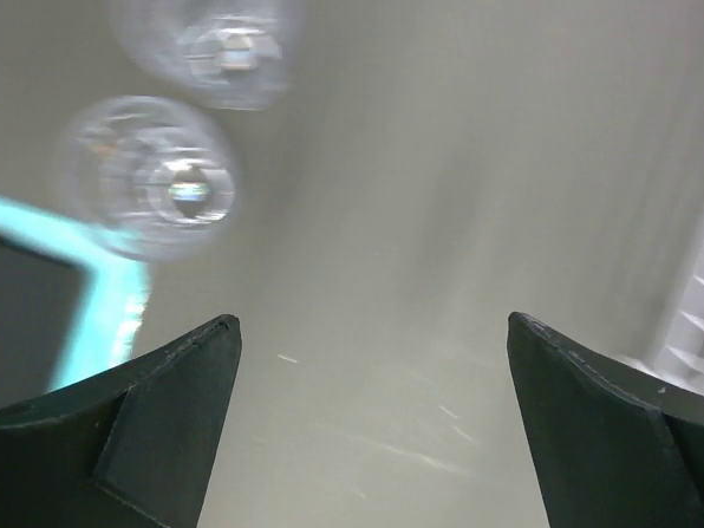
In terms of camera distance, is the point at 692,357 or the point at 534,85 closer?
the point at 534,85

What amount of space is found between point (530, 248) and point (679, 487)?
0.297 m

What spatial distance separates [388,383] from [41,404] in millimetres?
286

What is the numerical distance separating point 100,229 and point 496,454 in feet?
1.107

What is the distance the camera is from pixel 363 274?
33.8 centimetres

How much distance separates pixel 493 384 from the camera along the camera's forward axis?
0.351 meters

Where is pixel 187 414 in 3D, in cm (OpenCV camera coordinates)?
(-3.9, 3.5, 11.0)

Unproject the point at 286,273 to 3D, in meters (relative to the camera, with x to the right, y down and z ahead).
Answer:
(-0.047, 0.007, 0.334)

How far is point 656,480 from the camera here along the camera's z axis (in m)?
0.068

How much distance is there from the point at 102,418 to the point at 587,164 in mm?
356

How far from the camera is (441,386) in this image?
0.349 metres

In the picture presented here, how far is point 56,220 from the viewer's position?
0.320 meters

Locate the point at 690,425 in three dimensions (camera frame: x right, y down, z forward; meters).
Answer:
(0.046, 0.022, 0.061)

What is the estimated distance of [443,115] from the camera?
0.330 m

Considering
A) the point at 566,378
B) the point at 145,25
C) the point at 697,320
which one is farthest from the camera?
the point at 697,320

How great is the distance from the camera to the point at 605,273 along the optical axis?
348 mm

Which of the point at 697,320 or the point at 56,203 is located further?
the point at 697,320

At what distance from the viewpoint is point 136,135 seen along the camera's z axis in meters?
0.320

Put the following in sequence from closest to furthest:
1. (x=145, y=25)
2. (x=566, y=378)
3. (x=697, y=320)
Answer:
1. (x=566, y=378)
2. (x=145, y=25)
3. (x=697, y=320)

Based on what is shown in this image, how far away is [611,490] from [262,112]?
0.303 meters

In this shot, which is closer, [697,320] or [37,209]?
[37,209]

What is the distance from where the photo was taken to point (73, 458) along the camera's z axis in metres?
0.070

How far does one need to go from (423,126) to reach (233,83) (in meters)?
0.136
